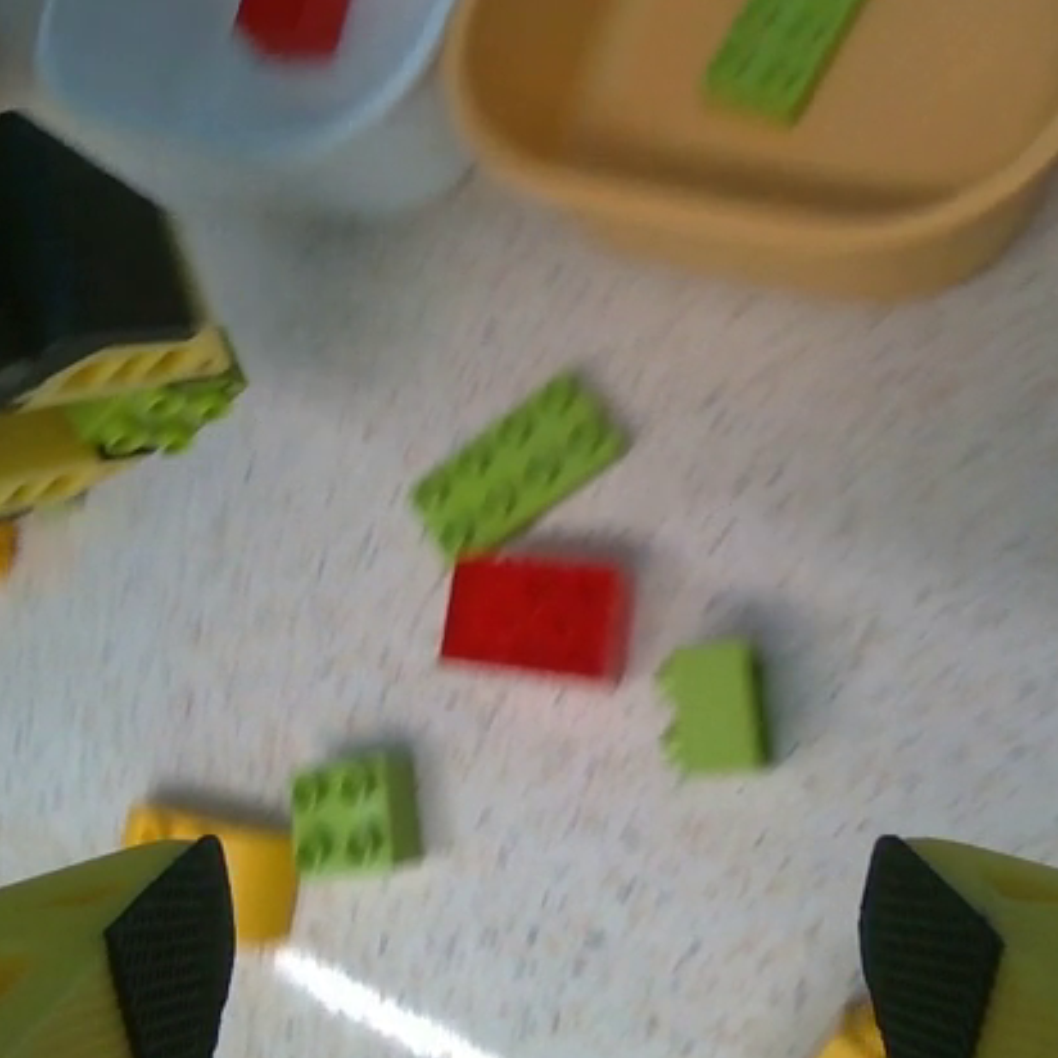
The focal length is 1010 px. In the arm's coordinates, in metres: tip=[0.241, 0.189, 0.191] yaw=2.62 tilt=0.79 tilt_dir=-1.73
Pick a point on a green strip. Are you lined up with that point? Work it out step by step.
Green strip: pixel (802, 14)
Where the gripper would land, going straight down: (788, 822)
Gap right in the image: about 0.024 m
Gap up in the image: about 0.227 m
Image right, in the arm's axes = (cos(yaw), sin(yaw)) = (cos(2.62), sin(2.62)) = (-0.867, 0.498)
Image up, in the arm's axes = (-sin(yaw), cos(yaw)) = (-0.498, -0.867)
Move = gap right * image right + gap up * image up = 0.024 * (-0.867, 0.498) + 0.227 * (-0.498, -0.867) = (-0.134, -0.185) m
Target = tip + move = (0.241, 0.189) + (-0.134, -0.185) = (0.107, 0.004) m
Length of the move = sqrt((-0.134)^2 + (-0.185)^2) = 0.228 m
Lined up (within 0.02 m)? 0.228 >= 0.02, so no
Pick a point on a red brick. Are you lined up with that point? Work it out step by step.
Red brick: pixel (535, 615)
Where the gripper would land, going straight down: (788, 822)
Gap right in the image: about -0.061 m
Gap up in the image: about 0.055 m
Image right, in the arm's axes = (cos(yaw), sin(yaw)) = (cos(2.62), sin(2.62)) = (-0.867, 0.498)
Image up, in the arm's axes = (-sin(yaw), cos(yaw)) = (-0.498, -0.867)
Move = gap right * image right + gap up * image up = -0.061 * (-0.867, 0.498) + 0.055 * (-0.498, -0.867) = (0.025, -0.078) m
Target = tip + move = (0.241, 0.189) + (0.025, -0.078) = (0.266, 0.111) m
Length of the move = sqrt(0.025^2 + (-0.078)^2) = 0.082 m
Lined up (within 0.02 m)? 0.082 >= 0.02, so no
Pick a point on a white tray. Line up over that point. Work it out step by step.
White tray: pixel (145, 70)
Where the gripper would land, going straight down: (788, 822)
Gap right in the image: about -0.207 m
Gap up in the image: about 0.265 m
Image right, in the arm's axes = (cos(yaw), sin(yaw)) = (cos(2.62), sin(2.62)) = (-0.867, 0.498)
Image up, in the arm's axes = (-sin(yaw), cos(yaw)) = (-0.498, -0.867)
Move = gap right * image right + gap up * image up = -0.207 * (-0.867, 0.498) + 0.265 * (-0.498, -0.867) = (0.047, -0.333) m
Target = tip + move = (0.241, 0.189) + (0.047, -0.333) = (0.288, -0.144) m
Length of the move = sqrt(0.047^2 + (-0.333)^2) = 0.336 m
Lined up before moving (within 0.02 m)? 0.336 >= 0.02, so no
